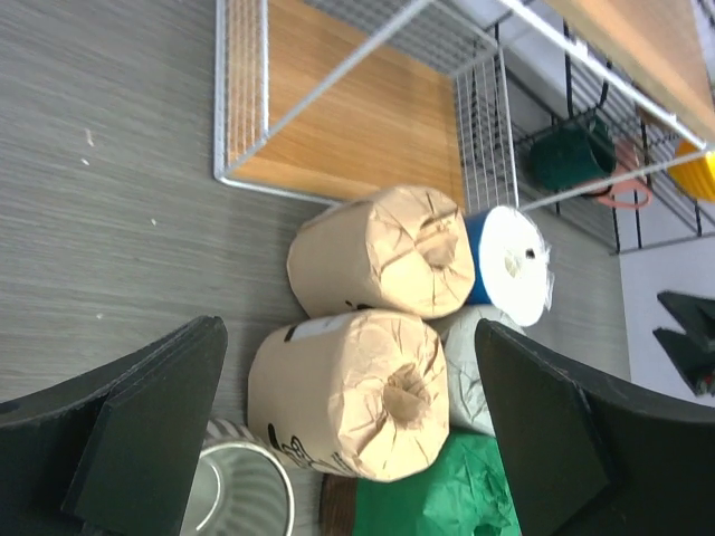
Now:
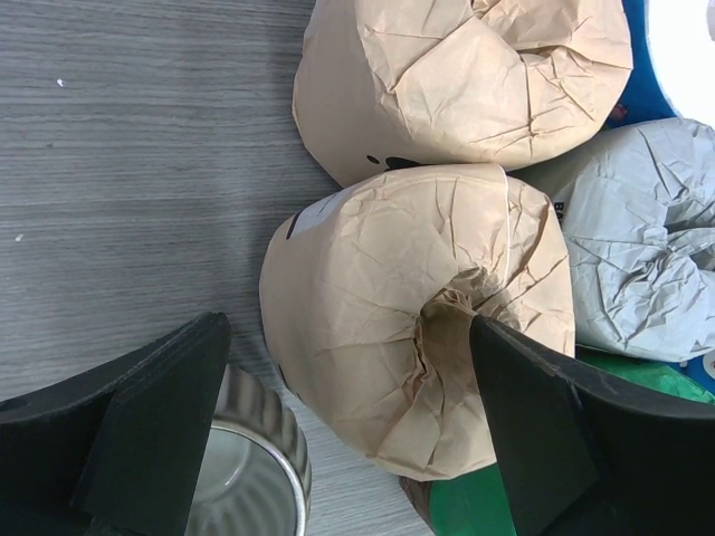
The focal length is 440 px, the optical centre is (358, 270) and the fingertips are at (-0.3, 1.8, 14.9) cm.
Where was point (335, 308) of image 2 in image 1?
[345, 373]
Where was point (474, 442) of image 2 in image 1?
[408, 458]
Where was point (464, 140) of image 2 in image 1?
[404, 301]
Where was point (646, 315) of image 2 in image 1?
[481, 404]
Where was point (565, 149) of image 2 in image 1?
[447, 312]
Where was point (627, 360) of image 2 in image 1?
[473, 431]
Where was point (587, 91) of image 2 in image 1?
[457, 287]
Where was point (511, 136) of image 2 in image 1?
[425, 303]
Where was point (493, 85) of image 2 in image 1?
[420, 278]
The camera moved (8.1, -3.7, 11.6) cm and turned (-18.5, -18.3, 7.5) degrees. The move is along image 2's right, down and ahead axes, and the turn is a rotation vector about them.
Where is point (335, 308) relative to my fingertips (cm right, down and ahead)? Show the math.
In image 1: (345, 373)
Lens distortion: small
With the camera's turn undone = (345, 373) rotated by (18.5, 18.3, -7.5) degrees = (493, 221)
Parallax in x = 493 - 335 = 158 px
Pixels from centre = 493 - 358 = 135 px
Depth = (focal length * move right - pixels from centre * move ahead) / parallax = (440 * 8.1 - 135 * 11.6) / 158 = (3564 - 1566) / 158 = 1998 / 158 = 12.6 cm
Right of the camera = (x - centre x) * depth / focal length = (335 - 358) * 12.6 / 440 = -0.7 cm
Down from the camera = (y - centre y) * depth / focal length = (308 - 270) * 12.6 / 440 = 1.1 cm
From the fingertips = (right, down, depth) - fingertips = (-0.7, 1.1, 12.6) - (-0.3, 1.8, 14.9) = (-0.4, -0.7, -2.3) cm
Between the fingers? no
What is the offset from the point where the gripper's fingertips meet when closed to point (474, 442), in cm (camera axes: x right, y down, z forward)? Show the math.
In image 1: (408, 458)
Lens distortion: small
With the camera's turn undone = (408, 458) rotated by (18.5, 18.3, -7.5) degrees = (568, 298)
Parallax in y = 298 - 442 = -144 px
Pixels from centre = 298 - 270 = 28 px
Depth = (focal length * move down - pixels from centre * move ahead) / parallax = (440 * (-3.7) - 28 * 11.6) / (-144) = (-1628 - 324.8) / (-144) = -1952.8 / (-144) = 13.6 cm
Right of the camera = (x - centre x) * depth / focal length = (474 - 358) * 13.6 / 440 = 3.6 cm
Down from the camera = (y - centre y) * depth / focal length = (442 - 270) * 13.6 / 440 = 5.3 cm
From the fingertips = (right, down, depth) - fingertips = (3.6, 5.3, 13.6) - (-0.3, 1.8, 14.9) = (3.9, 3.5, -1.3) cm
Between the fingers? maybe
